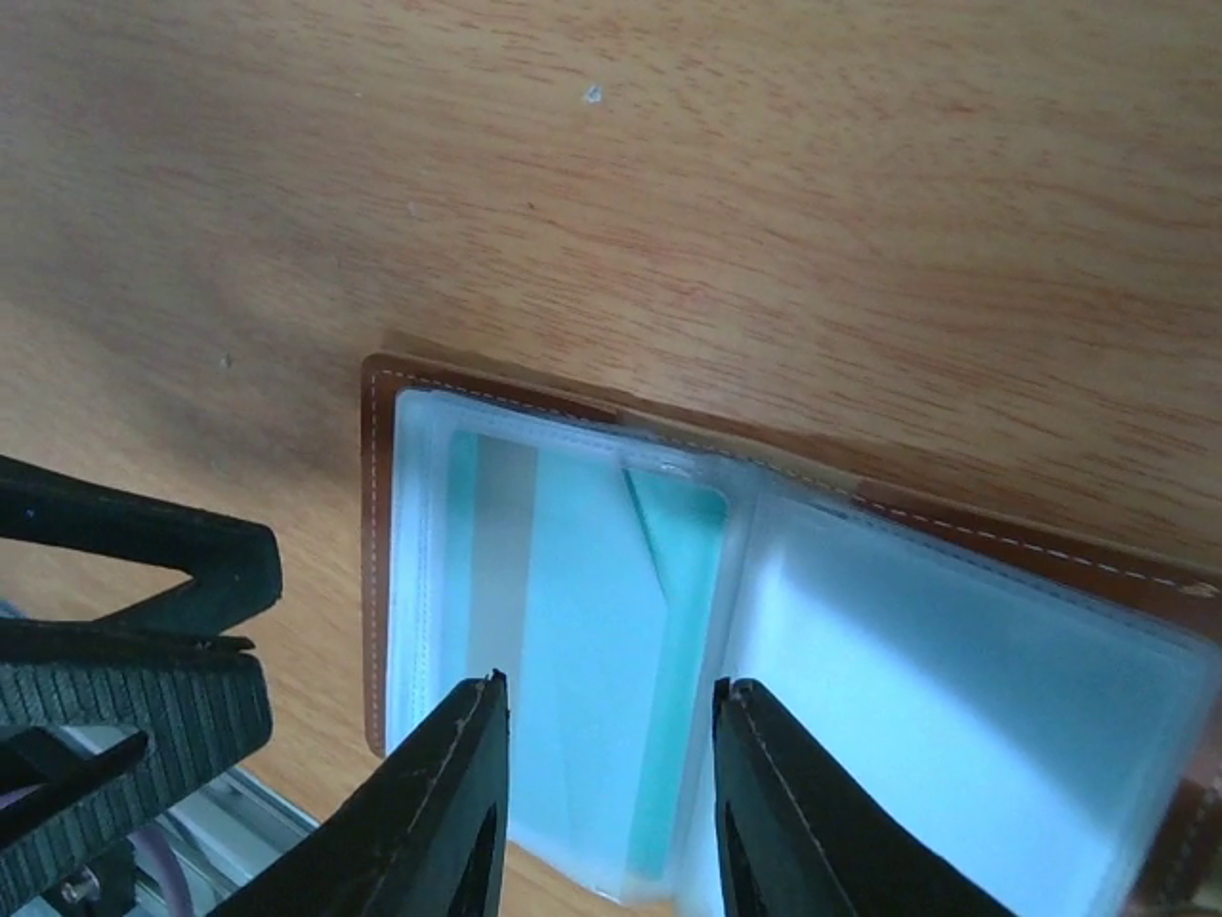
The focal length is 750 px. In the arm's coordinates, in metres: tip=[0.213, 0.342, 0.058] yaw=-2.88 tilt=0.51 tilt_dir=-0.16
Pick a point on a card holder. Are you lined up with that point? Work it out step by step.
Card holder: pixel (749, 574)
Going straight down, the gripper lands at: (708, 608)
Gap right in the picture ~ 0.006 m
Gap up in the picture ~ 0.008 m
Picture right, in the arm's axes = (cos(yaw), sin(yaw)) = (cos(-2.88), sin(-2.88)) = (-0.966, -0.259)
Picture up, in the arm's axes = (-sin(yaw), cos(yaw)) = (0.259, -0.966)
Move = gap right * picture right + gap up * picture up = 0.006 * (-0.966, -0.259) + 0.008 * (0.259, -0.966) = (-0.004, -0.009) m
New position = tip + move = (0.213, 0.342) + (-0.004, -0.009) = (0.209, 0.333) m
Length of the move = sqrt((-0.004)**2 + (-0.009)**2) = 0.010 m
Lined up (within 0.02 m)? 0.010 < 0.02, so yes
